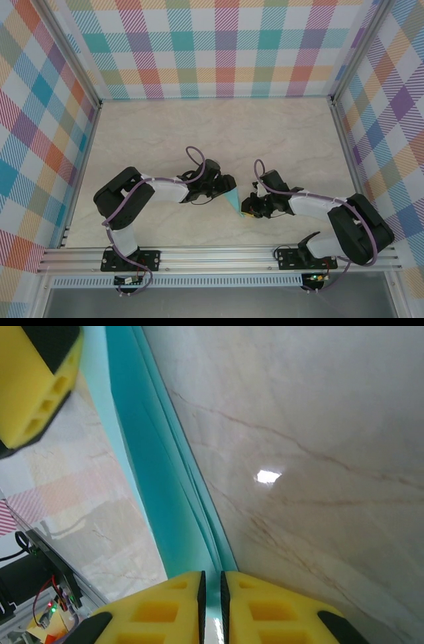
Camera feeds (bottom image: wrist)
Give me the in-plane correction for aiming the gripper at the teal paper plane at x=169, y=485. left 2 cm and up 3 cm
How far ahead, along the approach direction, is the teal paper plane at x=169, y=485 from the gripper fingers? 2 cm
